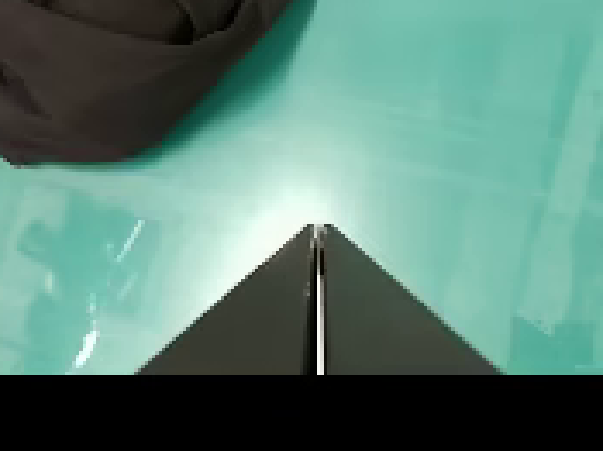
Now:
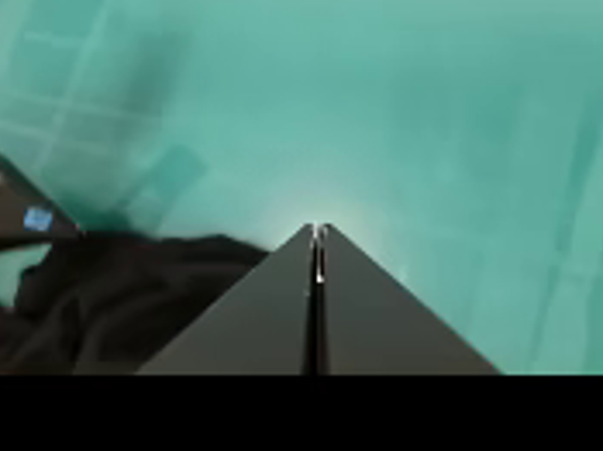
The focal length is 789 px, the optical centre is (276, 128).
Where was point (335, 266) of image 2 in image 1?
on the gripper
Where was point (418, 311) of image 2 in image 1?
on the gripper
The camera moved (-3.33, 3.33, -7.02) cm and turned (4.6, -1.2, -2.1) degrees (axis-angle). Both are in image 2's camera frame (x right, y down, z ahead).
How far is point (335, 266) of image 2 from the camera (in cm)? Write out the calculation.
Match in image 1: it moves with the camera, so can't triangulate
Depth by eye ≈ 14.0 cm
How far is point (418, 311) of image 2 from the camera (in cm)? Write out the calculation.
Match in image 1: it moves with the camera, so can't triangulate
Depth by eye ≈ 12.1 cm
